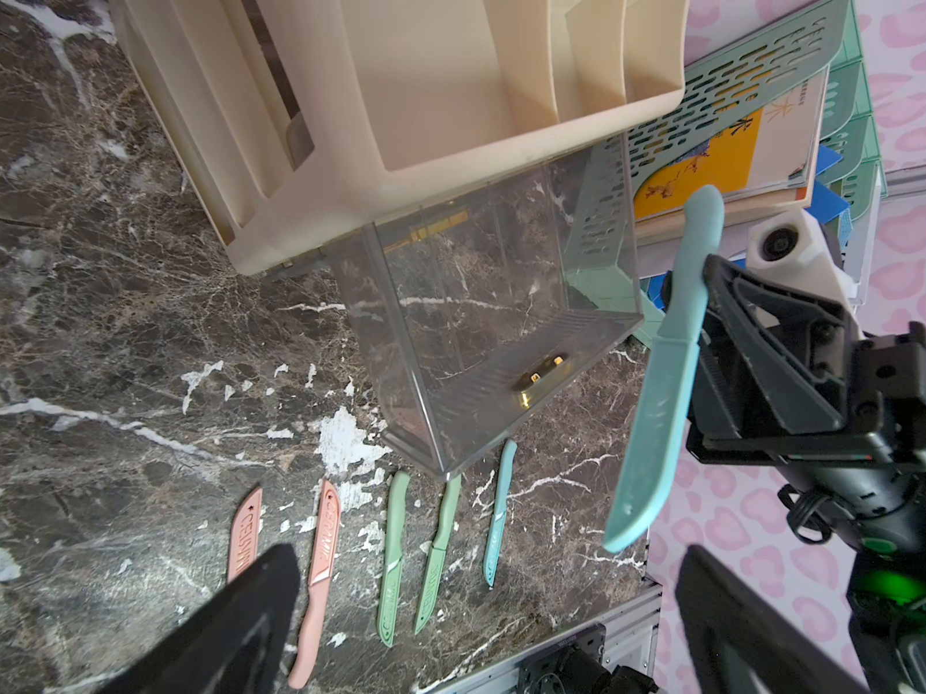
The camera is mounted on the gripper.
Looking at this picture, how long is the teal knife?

0.155 meters

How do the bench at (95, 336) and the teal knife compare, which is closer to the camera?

the teal knife

